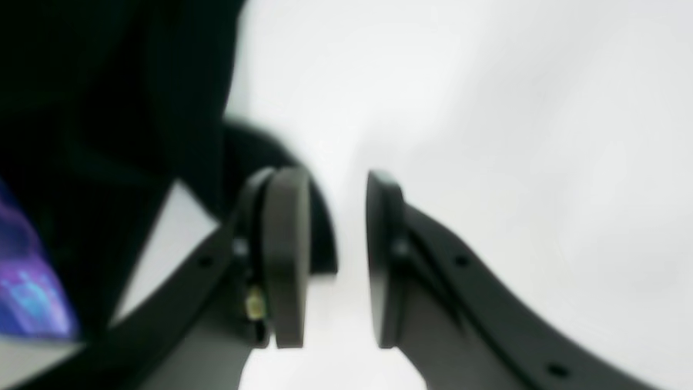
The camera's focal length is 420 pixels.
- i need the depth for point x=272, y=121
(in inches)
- 8.3in
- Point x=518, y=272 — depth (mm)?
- 195mm
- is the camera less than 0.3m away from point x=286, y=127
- yes
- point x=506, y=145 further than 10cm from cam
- yes
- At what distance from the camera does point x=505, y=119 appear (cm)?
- 20.9cm
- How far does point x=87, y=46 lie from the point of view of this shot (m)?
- 0.199m
